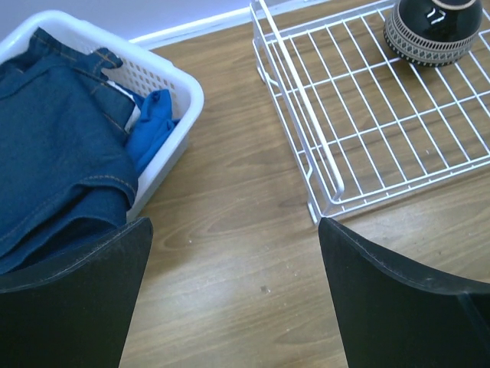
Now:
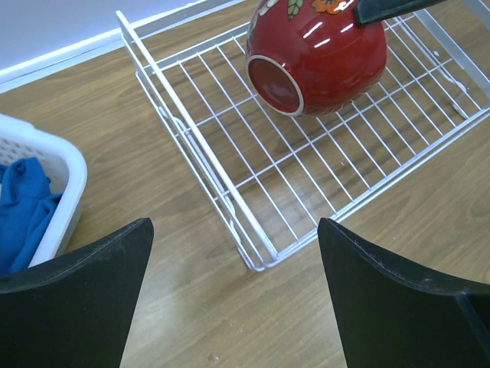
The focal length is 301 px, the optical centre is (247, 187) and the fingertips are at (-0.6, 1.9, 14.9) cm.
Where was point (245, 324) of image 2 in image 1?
[300, 270]
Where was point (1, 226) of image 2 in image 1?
[137, 134]
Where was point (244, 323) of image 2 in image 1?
[299, 269]
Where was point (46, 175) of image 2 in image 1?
[171, 108]
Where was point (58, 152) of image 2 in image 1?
[186, 86]
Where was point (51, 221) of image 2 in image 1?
[169, 137]
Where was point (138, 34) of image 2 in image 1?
[267, 4]
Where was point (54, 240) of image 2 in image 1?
[167, 152]
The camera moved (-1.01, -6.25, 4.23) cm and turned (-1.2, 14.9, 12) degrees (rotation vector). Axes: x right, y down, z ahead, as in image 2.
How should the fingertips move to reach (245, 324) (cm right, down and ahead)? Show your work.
Same point in image 1: (300, 270)
Lens distortion: small
With the camera's turn undone = (300, 270) rotated by (1.2, -14.9, -12) degrees = (237, 257)
Shift in y = 257 - 324 = -67 px
Pixels from centre = 257 - 187 = 70 px
Depth = (focal length * move down - pixels from centre * move ahead) / shift = (301 * (-6.25) - 70 * 4.23) / (-67) = (-1881.25 - 296.1) / (-67) = -2177.35 / (-67) = 32.5 cm
Right of the camera = (x - centre x) * depth / focal length = (245 - 247) * 32.5 / 301 = -0.2 cm
Down from the camera = (y - centre y) * depth / focal length = (324 - 187) * 32.5 / 301 = 14.8 cm
From the fingertips = (right, down, depth) - fingertips = (-0.2, 14.8, 32.5) - (-0.6, 1.9, 14.9) = (0.4, 12.9, 17.6) cm
Between the fingers? no
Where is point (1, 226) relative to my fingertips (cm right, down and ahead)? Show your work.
Same point in image 1: (137, 134)
Lens distortion: small
With the camera's turn undone = (137, 134) rotated by (1.2, -14.9, -12) degrees = (25, 156)
Shift in y = 156 - 226 = -70 px
Pixels from centre = 156 - 187 = -31 px
Depth = (focal length * move down - pixels from centre * move ahead) / shift = (301 * (-6.25) - (-31) * 4.23) / (-70) = (-1881.25 - (-131.13)) / (-70) = -1750.12 / (-70) = 25.0 cm
Right of the camera ~ -20.7 cm
Down from the camera ~ 3.3 cm
From the fingertips = (right, down, depth) - fingertips = (-20.7, 3.3, 25.0) - (-0.6, 1.9, 14.9) = (-20.1, 1.4, 10.1) cm
Between the fingers? no
